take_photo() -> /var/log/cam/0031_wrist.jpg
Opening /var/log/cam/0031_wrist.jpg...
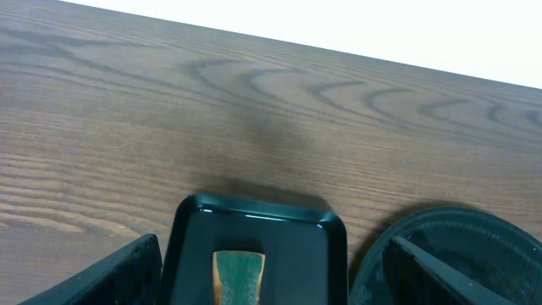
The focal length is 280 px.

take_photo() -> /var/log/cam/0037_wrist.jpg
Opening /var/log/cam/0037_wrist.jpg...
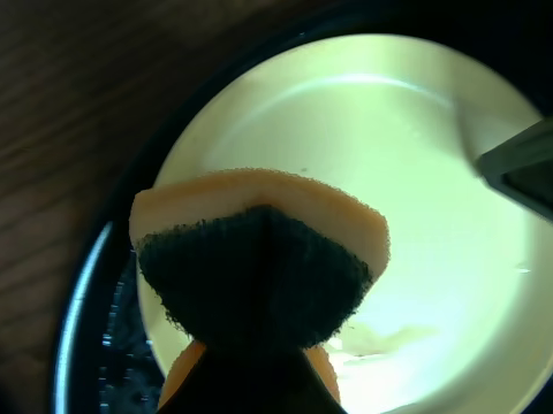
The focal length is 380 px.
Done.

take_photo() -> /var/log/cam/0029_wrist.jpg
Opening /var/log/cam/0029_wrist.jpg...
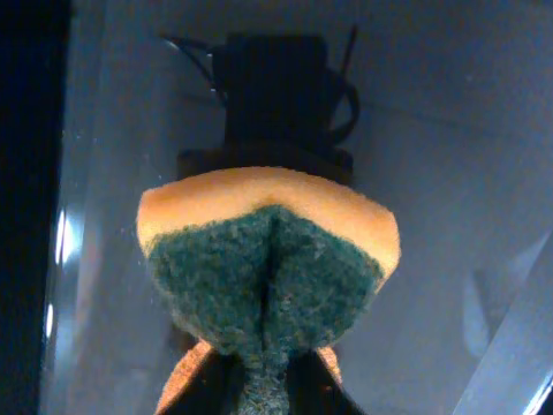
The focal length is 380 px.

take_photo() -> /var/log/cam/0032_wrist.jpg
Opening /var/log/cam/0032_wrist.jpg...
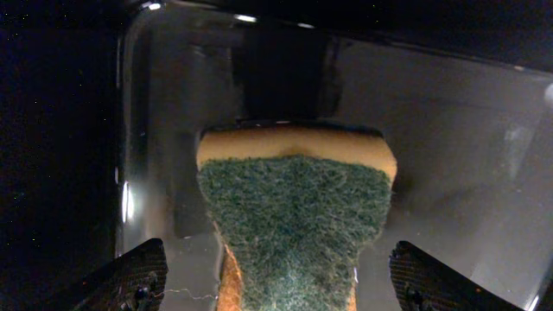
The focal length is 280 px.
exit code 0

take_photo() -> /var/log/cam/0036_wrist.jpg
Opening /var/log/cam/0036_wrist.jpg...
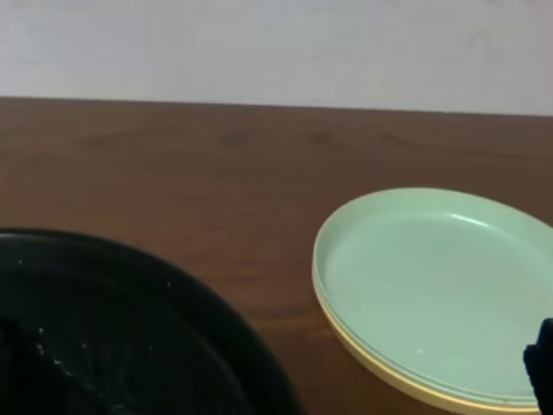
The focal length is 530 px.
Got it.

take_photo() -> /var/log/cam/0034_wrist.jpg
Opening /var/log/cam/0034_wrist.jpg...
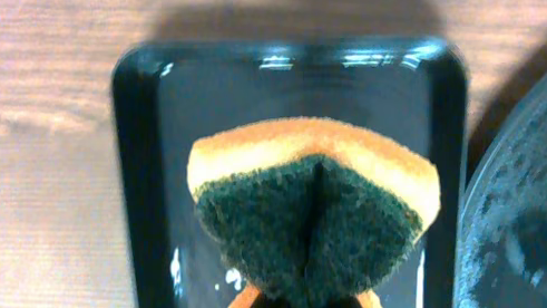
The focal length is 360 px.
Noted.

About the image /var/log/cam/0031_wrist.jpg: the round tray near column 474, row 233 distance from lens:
14.6 inches
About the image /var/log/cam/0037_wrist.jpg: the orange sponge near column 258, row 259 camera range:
2.6 inches
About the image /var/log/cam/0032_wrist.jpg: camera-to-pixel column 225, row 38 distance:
3.5 inches
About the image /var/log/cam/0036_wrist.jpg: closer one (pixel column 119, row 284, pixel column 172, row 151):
pixel column 119, row 284
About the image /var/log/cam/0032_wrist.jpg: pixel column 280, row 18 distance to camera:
3.4 inches
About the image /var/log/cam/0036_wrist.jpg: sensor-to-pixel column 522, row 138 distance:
23.3 inches
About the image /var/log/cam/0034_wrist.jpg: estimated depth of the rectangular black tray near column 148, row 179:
9.0 inches
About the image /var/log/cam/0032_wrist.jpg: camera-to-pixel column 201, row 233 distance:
4.2 inches
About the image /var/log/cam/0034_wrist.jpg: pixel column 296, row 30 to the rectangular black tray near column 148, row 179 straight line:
5.1 inches
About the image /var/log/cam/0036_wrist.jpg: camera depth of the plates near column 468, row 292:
14.3 inches
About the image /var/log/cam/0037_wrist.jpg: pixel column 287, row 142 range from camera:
6.4 inches
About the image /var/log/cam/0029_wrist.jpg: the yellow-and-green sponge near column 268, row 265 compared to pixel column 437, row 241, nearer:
the yellow-and-green sponge near column 268, row 265
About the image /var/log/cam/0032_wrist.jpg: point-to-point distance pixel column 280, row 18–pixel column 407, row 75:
1.8 inches
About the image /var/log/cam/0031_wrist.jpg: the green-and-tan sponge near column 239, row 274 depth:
10.9 inches
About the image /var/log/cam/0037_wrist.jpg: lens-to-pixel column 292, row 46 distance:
6.0 inches
